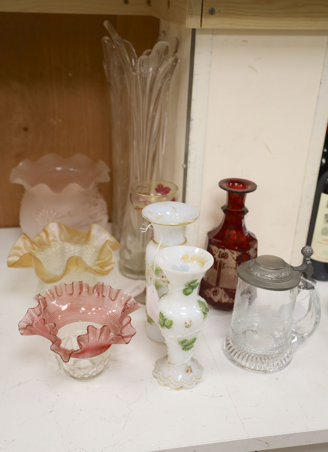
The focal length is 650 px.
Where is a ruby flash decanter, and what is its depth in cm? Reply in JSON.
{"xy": [229, 246], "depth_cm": 100.5}
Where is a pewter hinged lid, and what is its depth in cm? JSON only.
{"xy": [269, 273], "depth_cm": 87.9}
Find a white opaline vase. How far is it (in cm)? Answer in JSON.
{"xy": [181, 314], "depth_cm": 84.3}
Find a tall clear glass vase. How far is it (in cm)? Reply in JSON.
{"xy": [135, 134], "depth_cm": 107.1}
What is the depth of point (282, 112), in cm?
101.3
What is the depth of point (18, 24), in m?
1.166
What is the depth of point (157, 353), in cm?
94.8
